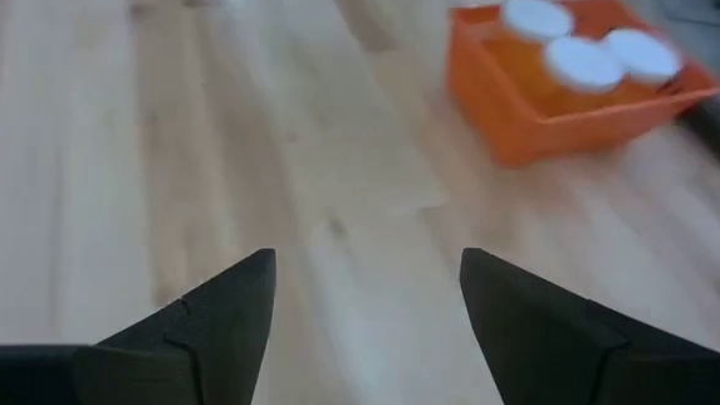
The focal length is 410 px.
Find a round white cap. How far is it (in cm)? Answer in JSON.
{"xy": [649, 58], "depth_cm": 25.0}
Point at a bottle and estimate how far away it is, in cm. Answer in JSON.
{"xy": [584, 72], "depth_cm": 24.1}
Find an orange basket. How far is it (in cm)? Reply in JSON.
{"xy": [528, 136], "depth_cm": 24.1}
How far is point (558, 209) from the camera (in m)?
0.260
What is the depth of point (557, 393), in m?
0.068
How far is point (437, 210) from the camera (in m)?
0.250
